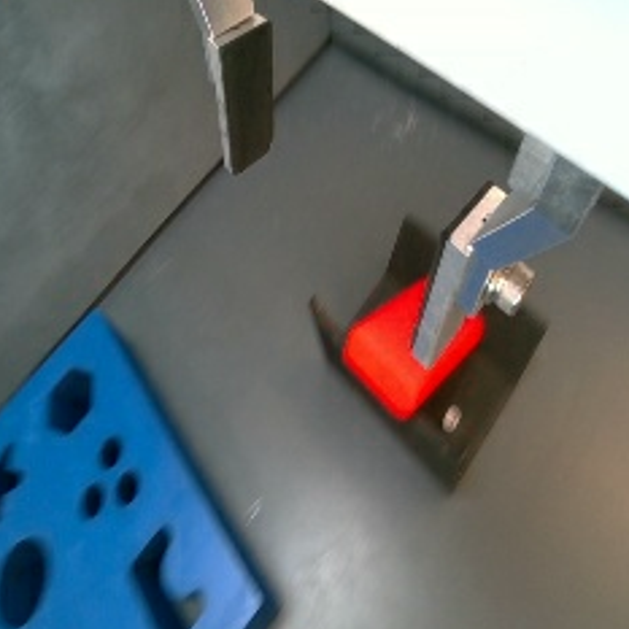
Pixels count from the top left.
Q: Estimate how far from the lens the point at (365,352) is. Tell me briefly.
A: Looks like 25.9 centimetres.
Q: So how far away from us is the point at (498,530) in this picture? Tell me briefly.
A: About 28.1 centimetres from the camera.
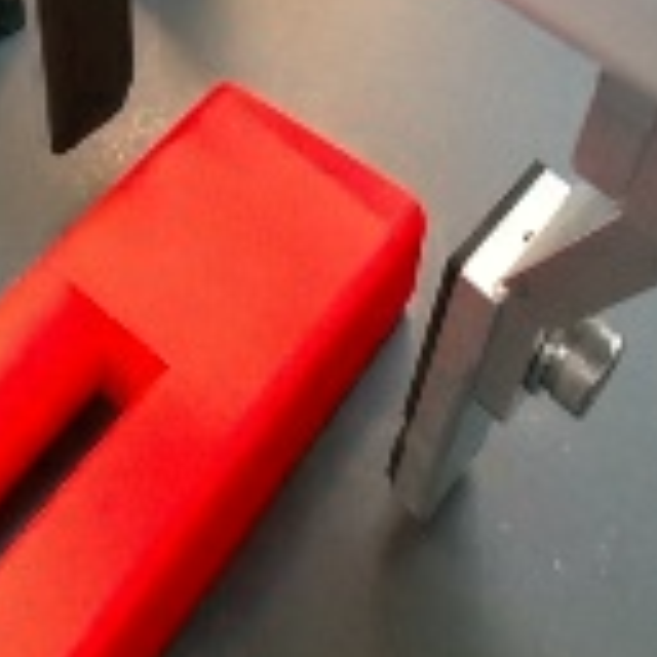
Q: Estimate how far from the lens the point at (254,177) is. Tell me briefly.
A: Looks like 14.9 centimetres.
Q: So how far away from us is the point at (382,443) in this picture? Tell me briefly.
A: About 14.5 centimetres from the camera.
